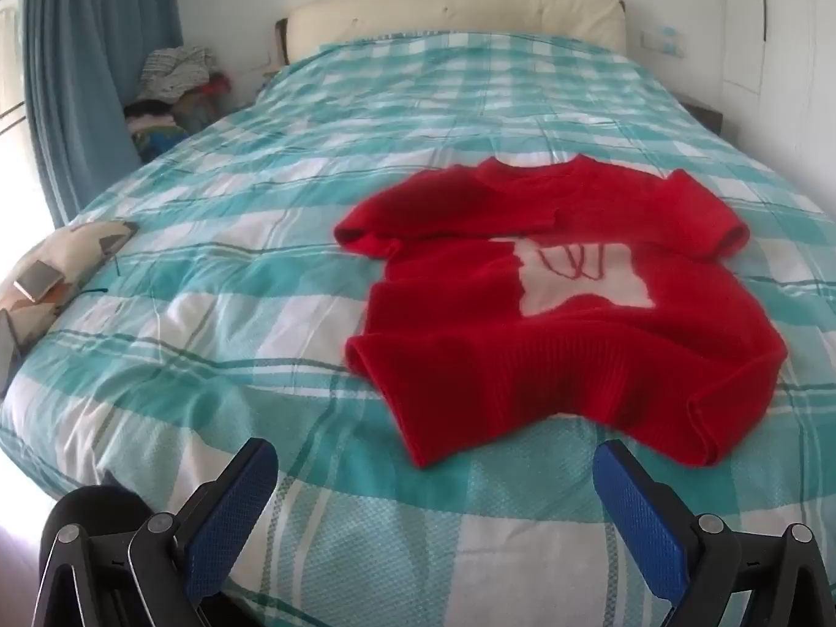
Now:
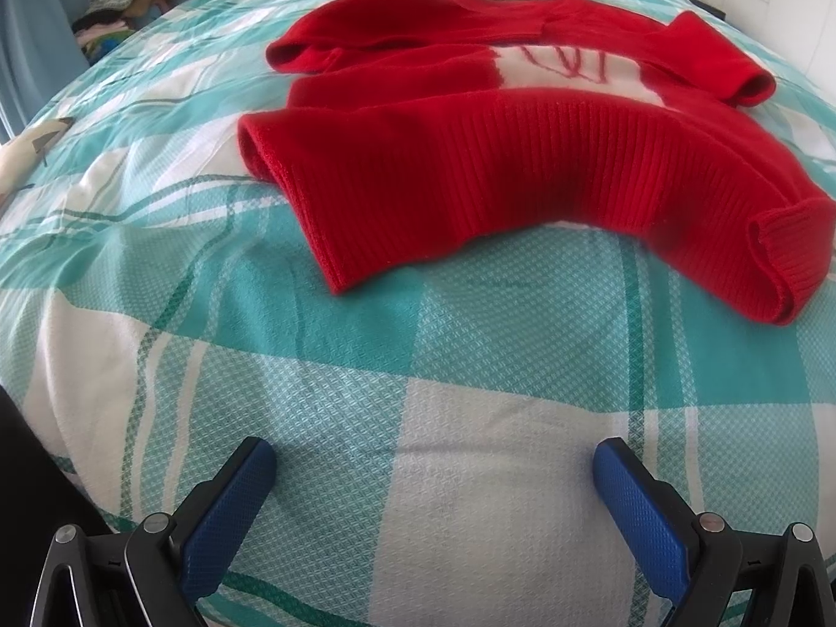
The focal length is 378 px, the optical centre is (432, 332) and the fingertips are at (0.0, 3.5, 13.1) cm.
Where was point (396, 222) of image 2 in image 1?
[456, 424]
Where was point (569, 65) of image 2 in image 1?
[575, 263]
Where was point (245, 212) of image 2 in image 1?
[345, 398]
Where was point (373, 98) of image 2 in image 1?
[434, 317]
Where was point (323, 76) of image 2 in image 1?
[390, 282]
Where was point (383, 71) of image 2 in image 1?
[436, 284]
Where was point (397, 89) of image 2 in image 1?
[449, 302]
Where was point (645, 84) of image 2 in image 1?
[635, 269]
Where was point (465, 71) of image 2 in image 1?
[496, 283]
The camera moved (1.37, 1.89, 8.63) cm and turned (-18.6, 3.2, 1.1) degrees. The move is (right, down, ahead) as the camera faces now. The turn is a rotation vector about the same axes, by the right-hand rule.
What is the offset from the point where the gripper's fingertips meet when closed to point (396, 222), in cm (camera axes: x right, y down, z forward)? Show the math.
In image 1: (456, 424)
Lens distortion: too large to triangulate
Depth ≈ 12.3 cm
Right of the camera = (x - centre x) · depth / focal length = (396 - 432) · 12.3 / 378 = -1.2 cm
Down from the camera = (y - centre y) · depth / focal length = (222 - 332) · 12.3 / 378 = -3.6 cm
From the fingertips = (right, down, depth) - fingertips = (-1.2, -3.6, 12.3) - (0.0, 3.5, 13.1) = (-1.2, -7.1, -0.8) cm
Between the fingers? no
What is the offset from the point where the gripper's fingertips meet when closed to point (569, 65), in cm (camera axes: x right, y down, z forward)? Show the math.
In image 1: (575, 263)
Lens distortion: too large to triangulate
Depth ≈ 18.8 cm
Right of the camera ≈ 8.8 cm
Down from the camera ≈ -17.3 cm
From the fingertips = (right, down, depth) - fingertips = (8.8, -17.3, 18.8) - (0.0, 3.5, 13.1) = (8.8, -20.8, 5.7) cm
Between the fingers? no
